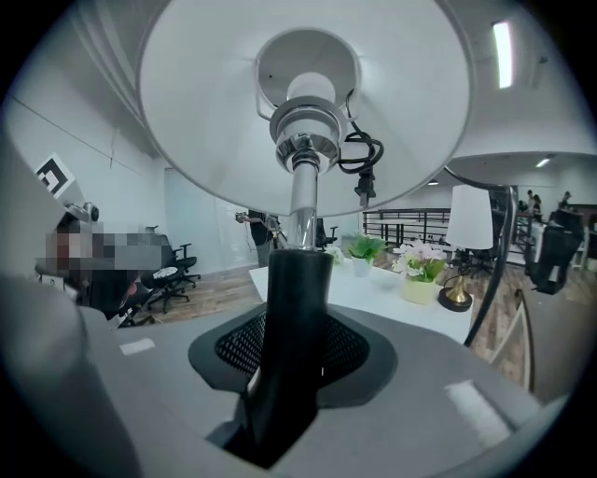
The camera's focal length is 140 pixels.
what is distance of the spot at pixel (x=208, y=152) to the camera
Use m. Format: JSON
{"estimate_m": 0.117}

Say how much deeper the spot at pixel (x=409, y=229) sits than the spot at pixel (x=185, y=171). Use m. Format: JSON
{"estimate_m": 3.009}

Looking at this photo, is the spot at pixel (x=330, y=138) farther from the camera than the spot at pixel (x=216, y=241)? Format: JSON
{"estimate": false}

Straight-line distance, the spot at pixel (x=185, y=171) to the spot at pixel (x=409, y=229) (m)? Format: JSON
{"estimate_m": 4.298}

